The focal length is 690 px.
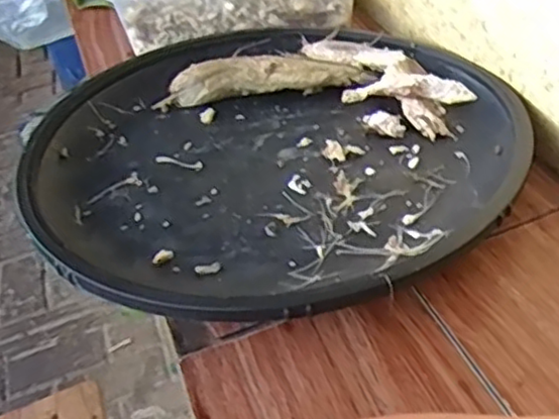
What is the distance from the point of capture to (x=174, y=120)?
0.60 m

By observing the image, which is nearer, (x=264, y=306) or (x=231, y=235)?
(x=264, y=306)

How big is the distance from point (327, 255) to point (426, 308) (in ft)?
0.23

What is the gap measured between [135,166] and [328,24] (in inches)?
10.40

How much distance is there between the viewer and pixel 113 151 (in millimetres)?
569

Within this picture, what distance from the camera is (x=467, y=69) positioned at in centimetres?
58.7

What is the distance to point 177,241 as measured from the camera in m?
0.47

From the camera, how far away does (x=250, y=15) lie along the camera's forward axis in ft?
2.28

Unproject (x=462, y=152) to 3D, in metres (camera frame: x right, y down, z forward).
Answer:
(0.141, -0.043, 0.522)

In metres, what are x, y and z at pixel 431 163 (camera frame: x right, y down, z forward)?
(0.115, -0.035, 0.517)

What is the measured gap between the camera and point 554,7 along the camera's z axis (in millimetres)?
476

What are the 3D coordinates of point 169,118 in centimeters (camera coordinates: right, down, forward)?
(-9.3, -7.9, 60.5)

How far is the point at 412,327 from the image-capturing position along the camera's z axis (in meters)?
0.43

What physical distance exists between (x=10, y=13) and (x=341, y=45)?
2.313ft

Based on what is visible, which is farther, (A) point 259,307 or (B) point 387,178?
(B) point 387,178

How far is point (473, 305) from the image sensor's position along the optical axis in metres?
0.44

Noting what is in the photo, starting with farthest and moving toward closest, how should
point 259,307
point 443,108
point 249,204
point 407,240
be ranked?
point 443,108 → point 249,204 → point 407,240 → point 259,307

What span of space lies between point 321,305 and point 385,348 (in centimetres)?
6.0

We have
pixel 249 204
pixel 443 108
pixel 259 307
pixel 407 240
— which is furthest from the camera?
pixel 443 108

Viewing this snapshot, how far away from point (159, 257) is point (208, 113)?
0.18 m

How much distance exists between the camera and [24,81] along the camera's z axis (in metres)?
2.27

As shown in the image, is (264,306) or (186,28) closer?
(264,306)

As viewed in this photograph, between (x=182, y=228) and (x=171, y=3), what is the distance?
311 mm
